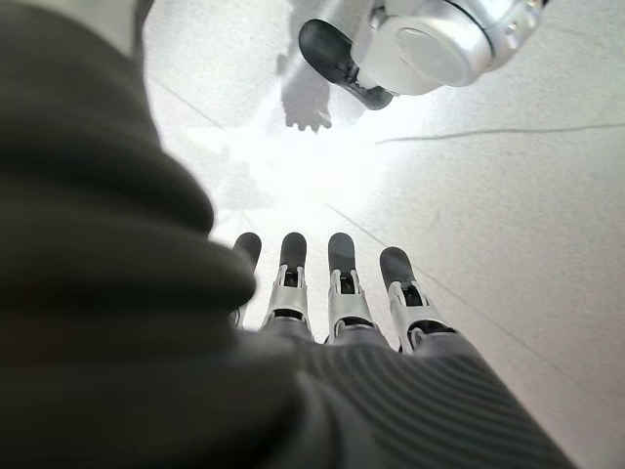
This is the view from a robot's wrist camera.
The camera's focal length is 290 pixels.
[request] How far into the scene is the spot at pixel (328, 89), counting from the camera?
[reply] Approximately 514 millimetres
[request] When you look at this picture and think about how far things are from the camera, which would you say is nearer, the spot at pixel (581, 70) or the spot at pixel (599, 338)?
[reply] The spot at pixel (581, 70)
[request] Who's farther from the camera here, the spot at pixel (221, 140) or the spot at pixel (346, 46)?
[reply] The spot at pixel (221, 140)
